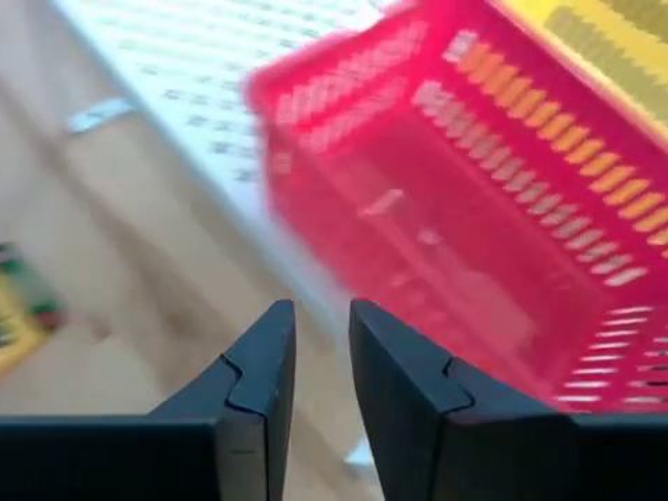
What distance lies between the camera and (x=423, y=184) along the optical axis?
7.99 inches

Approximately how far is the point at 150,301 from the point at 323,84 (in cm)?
19.0

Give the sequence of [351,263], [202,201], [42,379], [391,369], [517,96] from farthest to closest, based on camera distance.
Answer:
[202,201]
[42,379]
[517,96]
[351,263]
[391,369]

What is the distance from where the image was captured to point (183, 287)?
0.944 feet

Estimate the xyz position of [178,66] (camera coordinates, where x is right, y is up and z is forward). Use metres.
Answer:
(-0.067, 0.080, 0.189)

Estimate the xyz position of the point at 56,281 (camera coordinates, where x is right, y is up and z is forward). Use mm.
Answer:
(-172, -19, 264)

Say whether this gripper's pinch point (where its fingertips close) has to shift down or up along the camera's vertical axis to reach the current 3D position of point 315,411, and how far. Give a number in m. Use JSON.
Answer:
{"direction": "down", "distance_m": 0.082}

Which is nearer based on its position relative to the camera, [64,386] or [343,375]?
[64,386]

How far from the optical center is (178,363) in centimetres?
26.8

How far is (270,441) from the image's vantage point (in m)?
0.06

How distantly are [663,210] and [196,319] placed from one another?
0.24m

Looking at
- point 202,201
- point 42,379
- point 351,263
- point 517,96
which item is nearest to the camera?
point 351,263

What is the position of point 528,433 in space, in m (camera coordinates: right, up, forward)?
(0.019, -0.018, 0.046)

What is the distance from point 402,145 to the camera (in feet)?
0.69

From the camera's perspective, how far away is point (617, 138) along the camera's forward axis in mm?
172

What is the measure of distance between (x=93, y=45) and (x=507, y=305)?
204mm

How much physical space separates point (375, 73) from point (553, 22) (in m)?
0.16

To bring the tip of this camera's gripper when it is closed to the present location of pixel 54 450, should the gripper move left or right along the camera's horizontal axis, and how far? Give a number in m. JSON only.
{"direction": "left", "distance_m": 0.020}

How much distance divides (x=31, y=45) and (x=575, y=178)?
0.38 m

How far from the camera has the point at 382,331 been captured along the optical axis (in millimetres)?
88

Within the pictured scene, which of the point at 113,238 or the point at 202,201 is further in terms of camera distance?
the point at 202,201

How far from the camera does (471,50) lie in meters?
0.19

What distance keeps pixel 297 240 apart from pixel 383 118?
73 mm

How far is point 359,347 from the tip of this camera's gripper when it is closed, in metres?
0.01

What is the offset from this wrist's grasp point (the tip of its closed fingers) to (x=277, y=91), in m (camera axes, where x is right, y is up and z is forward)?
(-0.017, 0.066, 0.026)

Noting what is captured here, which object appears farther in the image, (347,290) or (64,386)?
(64,386)

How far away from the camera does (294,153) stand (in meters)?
0.13
